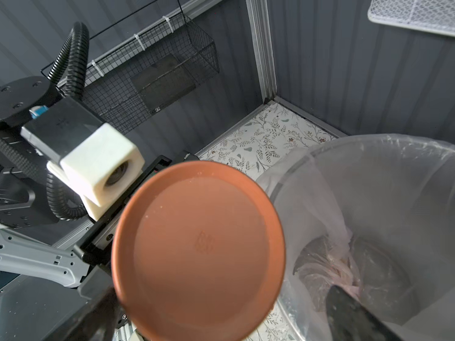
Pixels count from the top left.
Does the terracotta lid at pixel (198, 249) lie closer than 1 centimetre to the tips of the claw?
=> No.
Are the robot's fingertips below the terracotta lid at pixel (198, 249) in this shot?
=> Yes.
